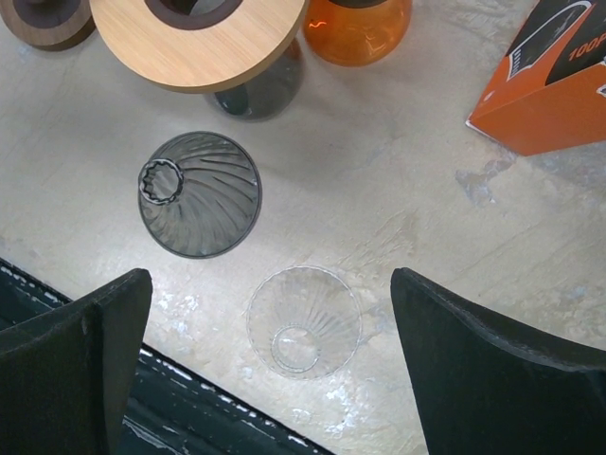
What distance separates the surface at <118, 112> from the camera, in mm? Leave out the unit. 357
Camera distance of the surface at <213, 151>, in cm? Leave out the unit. 34.8
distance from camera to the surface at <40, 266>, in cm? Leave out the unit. 35.8
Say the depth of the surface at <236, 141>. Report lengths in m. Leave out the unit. 0.350
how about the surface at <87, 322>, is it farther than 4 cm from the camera yes
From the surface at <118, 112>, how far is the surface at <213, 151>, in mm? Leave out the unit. 97
